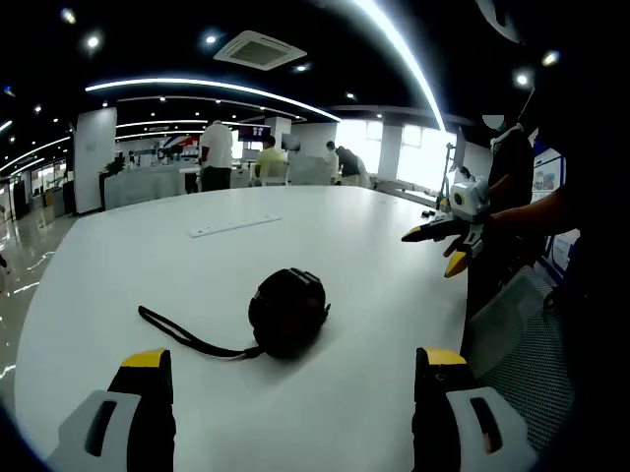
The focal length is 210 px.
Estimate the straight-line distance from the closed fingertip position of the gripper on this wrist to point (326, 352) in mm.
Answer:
122

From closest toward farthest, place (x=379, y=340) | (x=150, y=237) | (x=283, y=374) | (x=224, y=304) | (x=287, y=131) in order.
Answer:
(x=283, y=374) → (x=379, y=340) → (x=224, y=304) → (x=150, y=237) → (x=287, y=131)

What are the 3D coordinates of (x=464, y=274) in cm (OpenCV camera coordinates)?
(40.0, 6.4, 41.6)

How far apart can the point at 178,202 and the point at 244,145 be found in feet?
19.701

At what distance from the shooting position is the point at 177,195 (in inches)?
38.09

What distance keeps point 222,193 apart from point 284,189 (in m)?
0.355

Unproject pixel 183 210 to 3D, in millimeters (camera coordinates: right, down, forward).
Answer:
(-444, -139, 655)

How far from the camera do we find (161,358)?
79 millimetres

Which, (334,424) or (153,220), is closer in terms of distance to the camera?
(334,424)

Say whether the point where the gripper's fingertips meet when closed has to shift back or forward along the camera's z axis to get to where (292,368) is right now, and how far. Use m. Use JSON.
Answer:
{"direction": "forward", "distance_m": 0.081}

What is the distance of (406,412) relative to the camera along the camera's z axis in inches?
5.64

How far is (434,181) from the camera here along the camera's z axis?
13.454 feet

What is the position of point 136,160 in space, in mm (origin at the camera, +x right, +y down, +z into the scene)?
(-4788, -2503, 4028)

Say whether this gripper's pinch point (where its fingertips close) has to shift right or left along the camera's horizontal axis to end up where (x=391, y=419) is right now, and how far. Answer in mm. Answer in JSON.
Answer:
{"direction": "right", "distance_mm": 79}

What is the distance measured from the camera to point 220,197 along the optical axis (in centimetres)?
87.3

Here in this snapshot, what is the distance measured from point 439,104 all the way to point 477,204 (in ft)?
15.944

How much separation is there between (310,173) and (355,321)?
5.203 ft

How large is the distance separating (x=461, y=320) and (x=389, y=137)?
572.0 centimetres

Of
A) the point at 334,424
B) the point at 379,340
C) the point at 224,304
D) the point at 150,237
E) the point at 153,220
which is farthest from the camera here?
the point at 153,220

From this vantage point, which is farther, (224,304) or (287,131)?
(287,131)

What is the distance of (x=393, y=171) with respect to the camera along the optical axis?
4.864 m

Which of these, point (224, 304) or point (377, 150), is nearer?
point (224, 304)

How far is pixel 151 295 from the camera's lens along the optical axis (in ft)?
0.840

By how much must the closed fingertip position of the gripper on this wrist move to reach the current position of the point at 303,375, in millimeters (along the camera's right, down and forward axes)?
(-6, 72, 74)

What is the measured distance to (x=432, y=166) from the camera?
4.075 m

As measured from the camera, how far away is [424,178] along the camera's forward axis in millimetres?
4254

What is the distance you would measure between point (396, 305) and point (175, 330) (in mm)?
322
